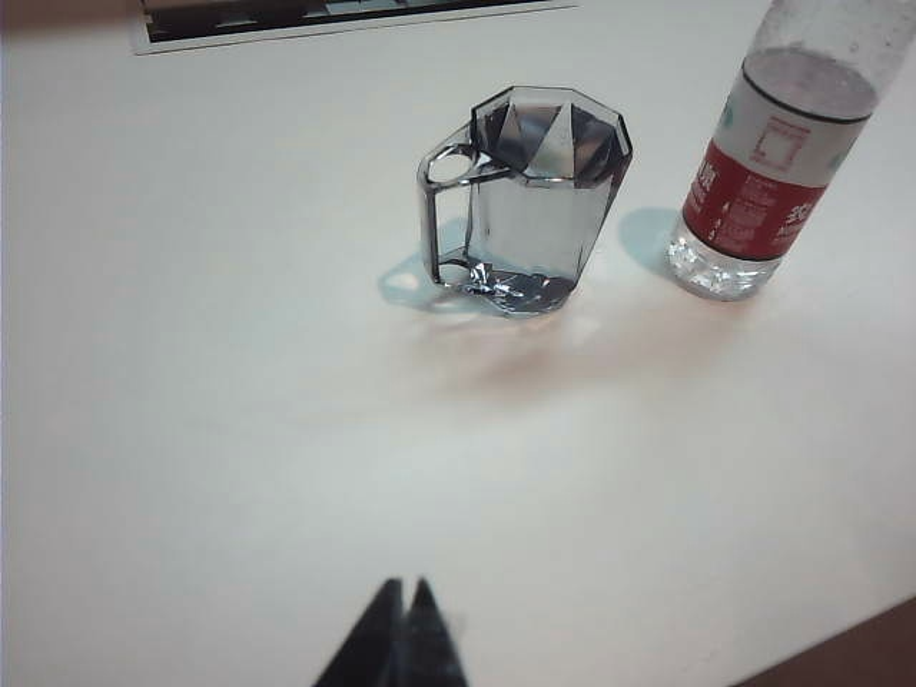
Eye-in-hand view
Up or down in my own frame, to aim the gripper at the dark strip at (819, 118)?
Up

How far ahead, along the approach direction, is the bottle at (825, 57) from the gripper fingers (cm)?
25.3 centimeters

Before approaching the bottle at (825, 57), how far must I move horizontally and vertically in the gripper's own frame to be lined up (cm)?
16.5 centimeters to the right, 5.1 centimeters up

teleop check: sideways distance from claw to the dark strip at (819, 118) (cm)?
16.9 centimeters to the right

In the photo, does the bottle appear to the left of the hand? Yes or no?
No

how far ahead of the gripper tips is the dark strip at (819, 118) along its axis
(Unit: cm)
25.3 centimeters

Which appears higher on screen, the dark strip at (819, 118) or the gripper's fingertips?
The dark strip at (819, 118)

